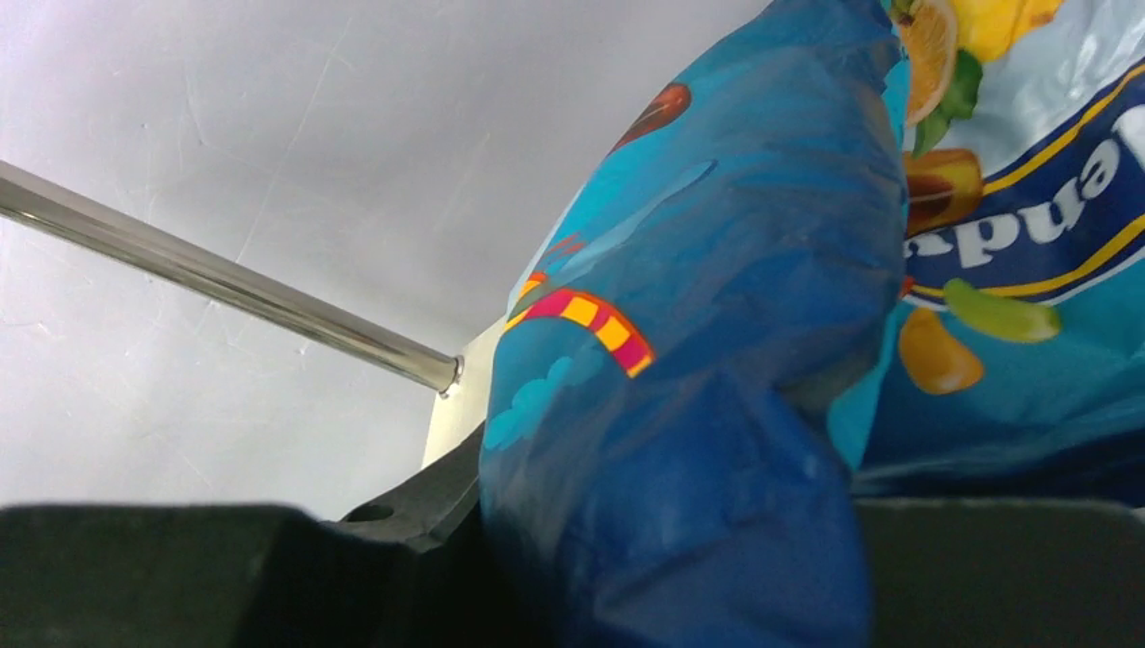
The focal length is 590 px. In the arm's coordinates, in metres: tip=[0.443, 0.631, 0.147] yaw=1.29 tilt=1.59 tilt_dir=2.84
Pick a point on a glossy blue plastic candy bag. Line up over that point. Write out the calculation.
Glossy blue plastic candy bag: at (689, 365)
Going straight down, the gripper lands at: (662, 444)
Gap right in the picture ≈ 0.063 m
Gap up in the picture ≈ -0.043 m, ignoring height (the point only appears above the landing spot because of the viewpoint)
Picture right, in the arm's axes = (cos(yaw), sin(yaw)) = (cos(1.29), sin(1.29)) = (0.277, 0.961)
Picture up, in the arm's axes = (-sin(yaw), cos(yaw)) = (-0.961, 0.277)
Move = gap right × picture right + gap up × picture up = 0.063 × (0.277, 0.961) + (-0.043) × (-0.961, 0.277) = (0.059, 0.049) m
Target = tip + move = (0.443, 0.631) + (0.059, 0.049) = (0.502, 0.680) m
Length of the move = √(0.059² + 0.049²) = 0.077 m
Lined up before the move (within 0.02 m)? 0.077 ≥ 0.02, so no
